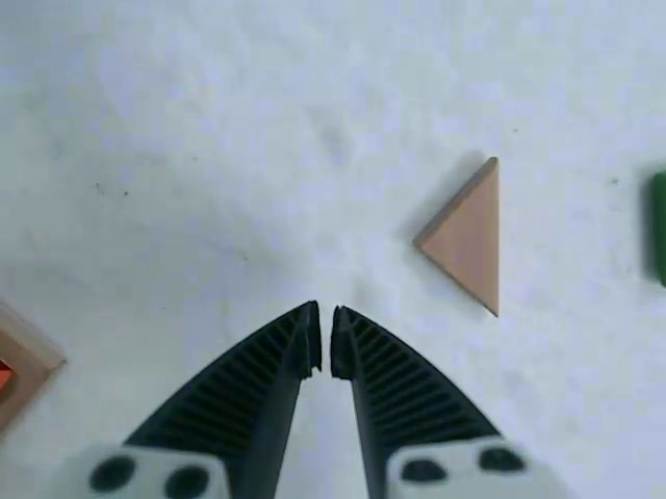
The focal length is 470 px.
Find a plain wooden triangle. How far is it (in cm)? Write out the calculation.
Position in the image: (468, 236)
Edge pixels: (416, 236), (498, 236)
Apparent span = 498 - 416 = 82 px
Actual span ≈ 2.4 cm
Distance = focal length · actual span / apparent span = 470 · 2.4 / 82 = 13.8 cm
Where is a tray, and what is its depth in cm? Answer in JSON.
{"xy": [22, 360], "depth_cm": 15.7}
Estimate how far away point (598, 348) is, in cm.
15.1
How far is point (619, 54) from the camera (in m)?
0.130
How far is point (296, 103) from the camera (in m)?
0.138
